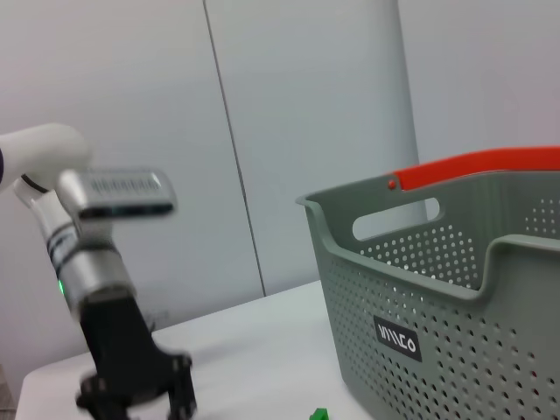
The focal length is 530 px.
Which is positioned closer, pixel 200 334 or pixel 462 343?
pixel 462 343

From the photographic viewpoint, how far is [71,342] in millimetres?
813

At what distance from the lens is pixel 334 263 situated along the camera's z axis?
1.514 feet

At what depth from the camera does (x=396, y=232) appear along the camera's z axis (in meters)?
0.585

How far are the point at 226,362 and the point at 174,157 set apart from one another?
1.095 feet

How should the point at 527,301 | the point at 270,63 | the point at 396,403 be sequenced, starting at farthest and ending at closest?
the point at 270,63 > the point at 396,403 > the point at 527,301

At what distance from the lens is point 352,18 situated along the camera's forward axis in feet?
2.889

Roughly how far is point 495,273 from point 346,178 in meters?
0.665

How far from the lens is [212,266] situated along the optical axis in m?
0.871

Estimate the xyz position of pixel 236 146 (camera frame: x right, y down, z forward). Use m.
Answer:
(-0.079, -0.105, 0.854)

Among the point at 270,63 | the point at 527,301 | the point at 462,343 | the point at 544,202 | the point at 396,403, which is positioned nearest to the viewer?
the point at 527,301

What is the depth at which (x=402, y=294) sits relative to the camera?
359 millimetres

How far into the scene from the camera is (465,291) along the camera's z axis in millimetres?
296

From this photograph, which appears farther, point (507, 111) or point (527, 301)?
point (507, 111)

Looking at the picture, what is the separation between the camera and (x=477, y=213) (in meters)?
0.602

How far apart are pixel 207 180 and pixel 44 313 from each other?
1.028 ft

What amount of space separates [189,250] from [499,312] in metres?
0.634

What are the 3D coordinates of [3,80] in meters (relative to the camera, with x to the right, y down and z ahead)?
(-0.385, -0.179, 0.732)

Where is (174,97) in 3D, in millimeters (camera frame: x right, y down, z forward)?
(-168, -173, 808)

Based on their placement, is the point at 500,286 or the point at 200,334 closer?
the point at 500,286

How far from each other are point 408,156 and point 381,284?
61.4 cm

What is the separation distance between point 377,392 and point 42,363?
57.3cm

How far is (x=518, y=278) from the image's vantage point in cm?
25.9
